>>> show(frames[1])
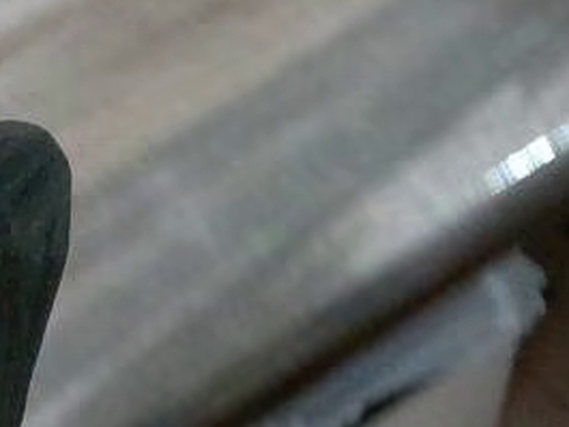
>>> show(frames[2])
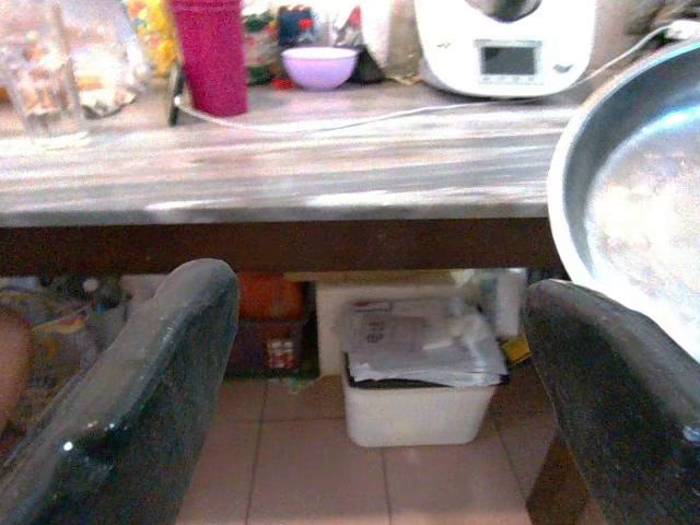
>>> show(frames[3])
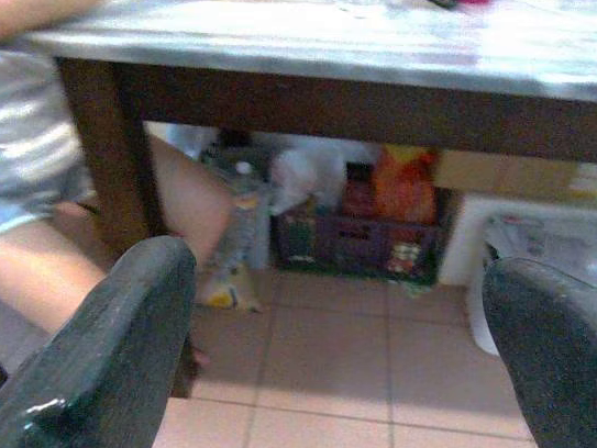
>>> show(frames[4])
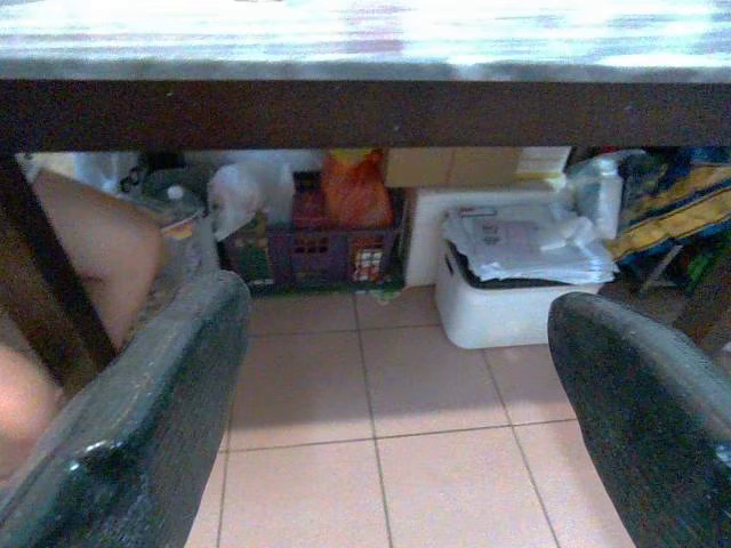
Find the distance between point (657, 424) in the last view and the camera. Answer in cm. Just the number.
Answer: 6.6
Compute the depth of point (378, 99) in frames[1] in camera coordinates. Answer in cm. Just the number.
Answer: 23.4
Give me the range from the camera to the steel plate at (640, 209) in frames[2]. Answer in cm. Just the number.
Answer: 19.5
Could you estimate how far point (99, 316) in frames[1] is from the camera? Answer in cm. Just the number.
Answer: 19.3
